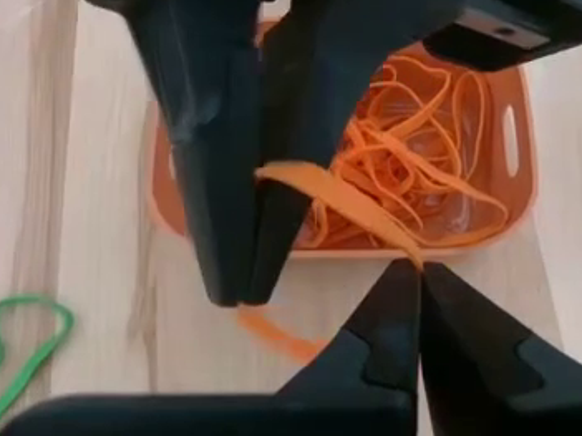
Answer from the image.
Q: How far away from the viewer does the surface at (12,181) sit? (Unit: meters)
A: Approximately 0.30m.
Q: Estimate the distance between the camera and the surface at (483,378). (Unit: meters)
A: Approximately 0.07m.
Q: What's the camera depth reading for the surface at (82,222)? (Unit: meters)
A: Approximately 0.29m.
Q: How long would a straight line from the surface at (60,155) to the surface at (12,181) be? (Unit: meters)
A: Approximately 0.03m.
